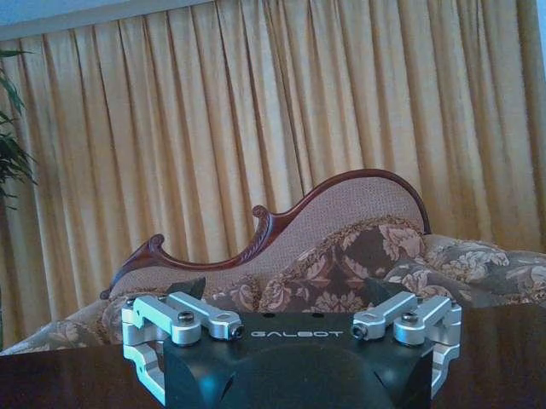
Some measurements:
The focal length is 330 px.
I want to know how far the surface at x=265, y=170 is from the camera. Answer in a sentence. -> The surface at x=265, y=170 appears at a camera distance of 218.1cm.
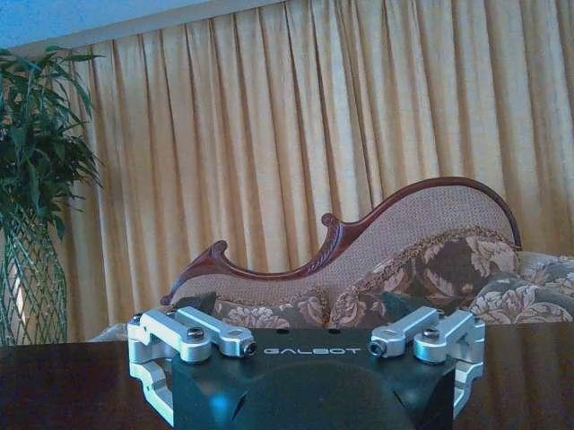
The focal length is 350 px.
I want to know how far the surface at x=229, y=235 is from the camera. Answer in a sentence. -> The surface at x=229, y=235 appears at a camera distance of 229.6cm.
